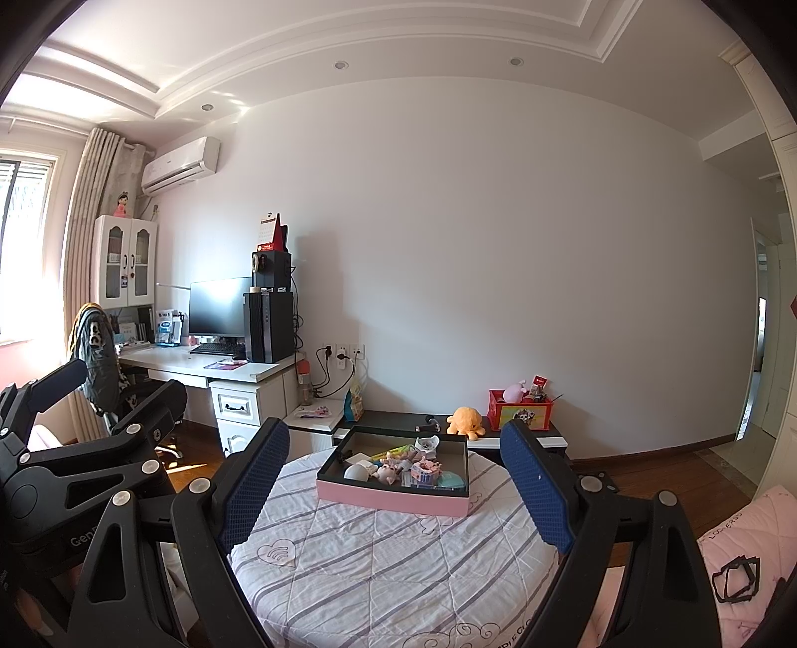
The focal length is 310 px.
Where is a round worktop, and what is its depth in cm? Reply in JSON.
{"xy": [399, 564], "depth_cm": 36.7}
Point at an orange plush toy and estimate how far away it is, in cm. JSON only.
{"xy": [464, 419], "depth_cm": 143.8}
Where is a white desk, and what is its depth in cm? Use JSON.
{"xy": [209, 367], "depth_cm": 140.1}
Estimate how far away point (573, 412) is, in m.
1.64
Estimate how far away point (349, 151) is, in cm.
162.8
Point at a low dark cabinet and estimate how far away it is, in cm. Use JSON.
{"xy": [399, 419], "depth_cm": 167.6}
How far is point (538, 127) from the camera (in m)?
1.44
